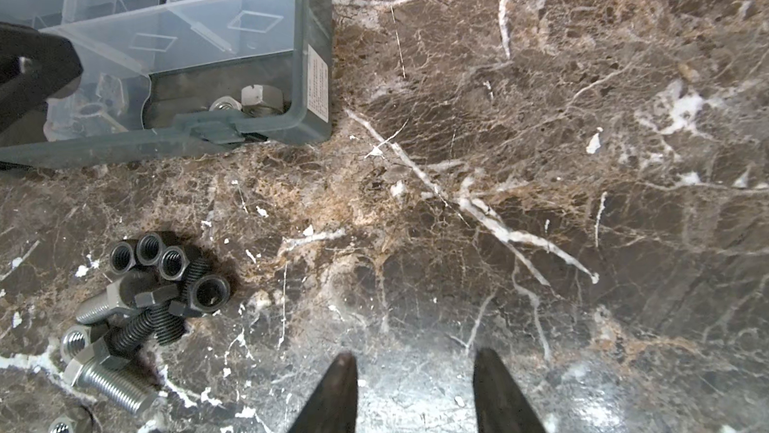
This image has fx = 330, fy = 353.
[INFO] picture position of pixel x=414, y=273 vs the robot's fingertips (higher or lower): higher
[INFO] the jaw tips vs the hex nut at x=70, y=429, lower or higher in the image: higher
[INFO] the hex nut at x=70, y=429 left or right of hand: left
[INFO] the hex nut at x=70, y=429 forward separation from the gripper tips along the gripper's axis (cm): 6.0
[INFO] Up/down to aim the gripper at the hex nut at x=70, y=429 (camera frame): down
